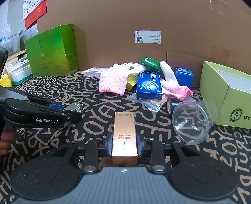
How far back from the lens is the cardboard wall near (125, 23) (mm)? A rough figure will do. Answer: 296
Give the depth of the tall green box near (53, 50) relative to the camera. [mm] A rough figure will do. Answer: 355
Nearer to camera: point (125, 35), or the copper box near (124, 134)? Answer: copper box near (124, 134)
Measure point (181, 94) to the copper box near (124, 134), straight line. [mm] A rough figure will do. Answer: 163
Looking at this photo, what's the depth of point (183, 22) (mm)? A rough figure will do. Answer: 233
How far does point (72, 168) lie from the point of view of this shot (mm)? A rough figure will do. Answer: 53
